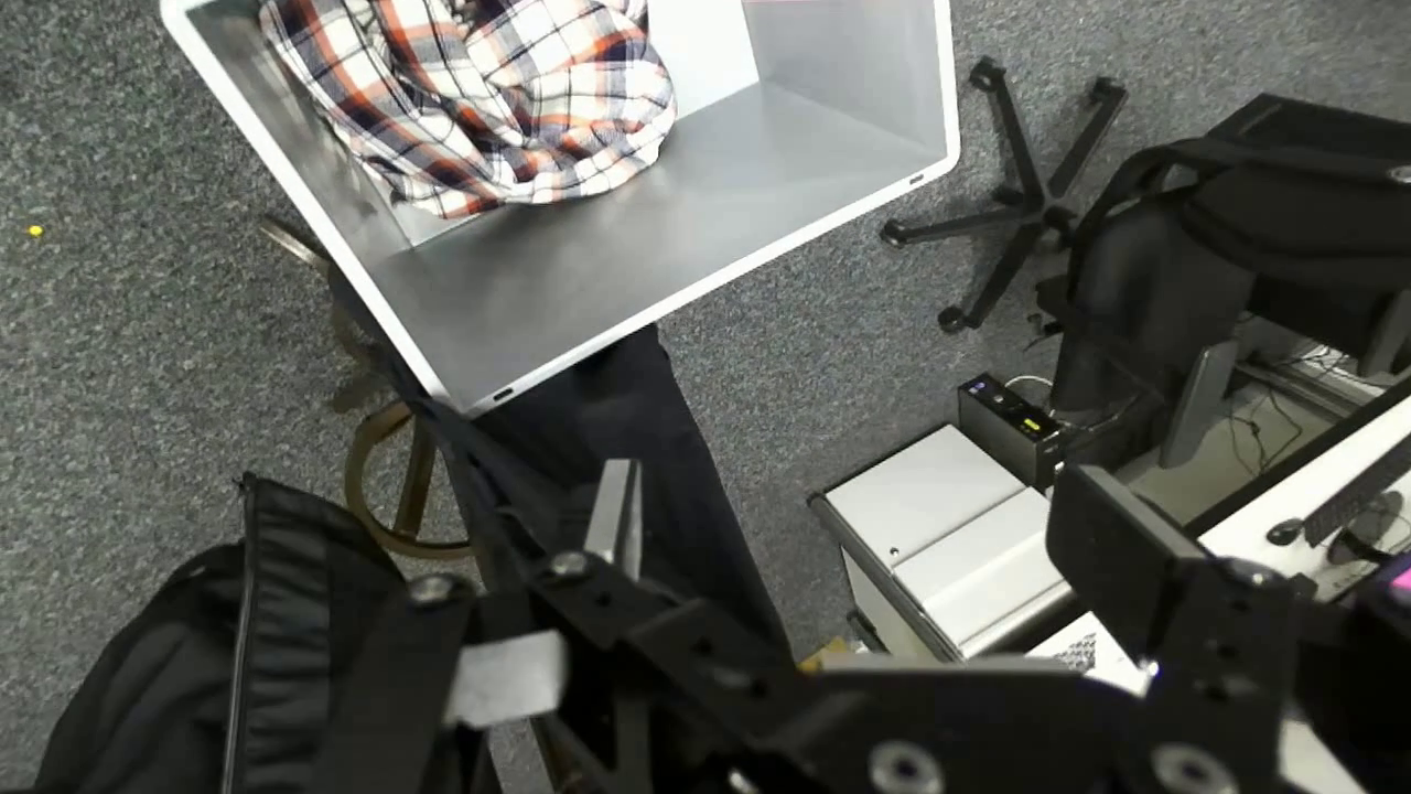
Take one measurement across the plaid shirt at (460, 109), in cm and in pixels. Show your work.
True span ≈ 41.6 cm
Endpoints: (316, 109), (677, 109)
Apparent span = 677 - 316 = 361 px
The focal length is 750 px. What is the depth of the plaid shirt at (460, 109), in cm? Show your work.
Depth = focal length × true span / apparent span = 750 × 41.6 / 361 = 86.4 cm
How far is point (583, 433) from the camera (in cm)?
67.1
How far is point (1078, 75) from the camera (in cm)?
178.0
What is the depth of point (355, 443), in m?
0.897
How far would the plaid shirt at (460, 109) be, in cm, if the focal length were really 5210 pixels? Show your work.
Depth = focal length × true span / apparent span = 5210 × 41.6 / 361 = 600.4 cm
